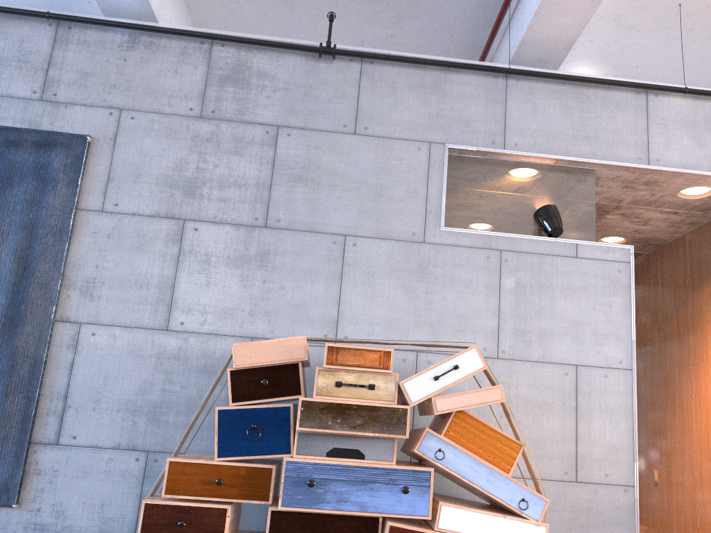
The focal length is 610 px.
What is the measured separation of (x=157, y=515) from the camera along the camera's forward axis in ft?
9.19

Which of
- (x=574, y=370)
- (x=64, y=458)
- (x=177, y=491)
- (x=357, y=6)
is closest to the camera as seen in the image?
(x=177, y=491)

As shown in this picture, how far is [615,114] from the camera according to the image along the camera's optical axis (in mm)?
4239

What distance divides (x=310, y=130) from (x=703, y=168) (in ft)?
8.80

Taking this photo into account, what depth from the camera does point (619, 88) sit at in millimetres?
4291

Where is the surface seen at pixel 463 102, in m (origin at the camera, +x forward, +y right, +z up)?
(4.16, 0.55, 1.20)

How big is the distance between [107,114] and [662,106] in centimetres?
373

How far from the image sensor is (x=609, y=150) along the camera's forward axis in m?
4.17

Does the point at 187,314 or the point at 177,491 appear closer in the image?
the point at 177,491

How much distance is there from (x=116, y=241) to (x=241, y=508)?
1.76m

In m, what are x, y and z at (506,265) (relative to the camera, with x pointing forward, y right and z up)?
(3.93, 0.80, 0.09)

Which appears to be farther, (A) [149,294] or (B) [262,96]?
(B) [262,96]

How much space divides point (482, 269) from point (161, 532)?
2328mm

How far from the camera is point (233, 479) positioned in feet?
9.40

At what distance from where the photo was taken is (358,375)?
294 centimetres

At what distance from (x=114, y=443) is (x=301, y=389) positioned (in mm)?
1301

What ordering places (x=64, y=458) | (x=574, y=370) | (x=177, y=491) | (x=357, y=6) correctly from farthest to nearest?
(x=357, y=6)
(x=574, y=370)
(x=64, y=458)
(x=177, y=491)

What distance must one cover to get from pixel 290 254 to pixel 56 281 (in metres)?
1.38

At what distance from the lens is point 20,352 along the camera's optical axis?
351cm

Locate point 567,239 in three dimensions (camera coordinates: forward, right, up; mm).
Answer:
(4119, 1245, 274)

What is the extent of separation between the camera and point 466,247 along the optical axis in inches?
155

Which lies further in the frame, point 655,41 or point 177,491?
point 655,41

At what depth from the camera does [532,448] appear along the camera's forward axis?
12.1 ft
